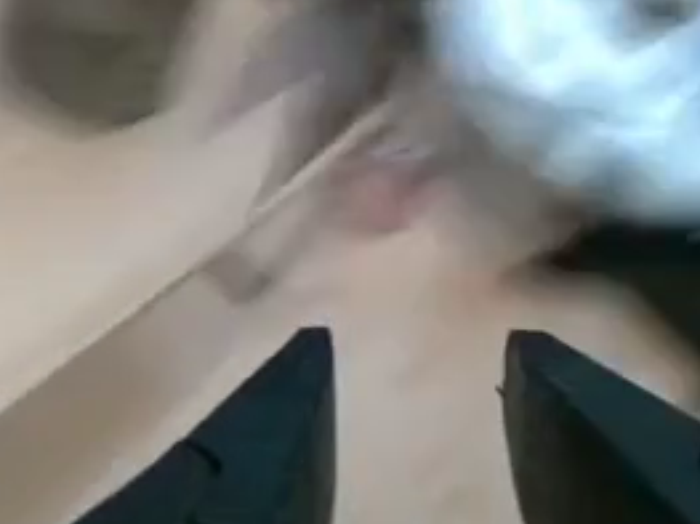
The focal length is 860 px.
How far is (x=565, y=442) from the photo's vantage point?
0.278ft

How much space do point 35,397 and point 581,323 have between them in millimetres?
418

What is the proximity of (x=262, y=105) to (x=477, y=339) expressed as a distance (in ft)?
0.806

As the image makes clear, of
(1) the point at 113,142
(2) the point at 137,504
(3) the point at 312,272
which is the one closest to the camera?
(2) the point at 137,504

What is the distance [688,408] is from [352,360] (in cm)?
25.1

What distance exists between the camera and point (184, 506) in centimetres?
6.5

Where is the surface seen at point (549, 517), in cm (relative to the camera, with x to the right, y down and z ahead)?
(2.0, 2.6, 9.1)

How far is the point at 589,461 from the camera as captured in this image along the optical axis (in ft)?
0.259

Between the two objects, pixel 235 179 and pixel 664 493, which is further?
pixel 235 179

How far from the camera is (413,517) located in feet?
1.534

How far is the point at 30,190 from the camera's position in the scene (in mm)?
303

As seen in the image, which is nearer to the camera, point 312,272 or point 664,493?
point 664,493

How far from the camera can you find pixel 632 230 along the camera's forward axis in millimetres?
154

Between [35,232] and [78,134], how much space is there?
0.048 meters

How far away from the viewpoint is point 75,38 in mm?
278

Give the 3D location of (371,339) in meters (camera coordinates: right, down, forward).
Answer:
(0.012, 0.045, 0.518)

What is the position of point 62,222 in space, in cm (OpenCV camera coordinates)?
(-10.2, -1.4, 30.2)

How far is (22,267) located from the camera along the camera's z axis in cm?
28.6

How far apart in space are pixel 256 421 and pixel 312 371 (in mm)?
13

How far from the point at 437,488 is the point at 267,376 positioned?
410 mm

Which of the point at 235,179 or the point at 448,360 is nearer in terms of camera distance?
the point at 235,179

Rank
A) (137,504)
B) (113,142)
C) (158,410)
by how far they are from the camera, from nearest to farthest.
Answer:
(137,504), (113,142), (158,410)

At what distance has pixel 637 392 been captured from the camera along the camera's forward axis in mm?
86
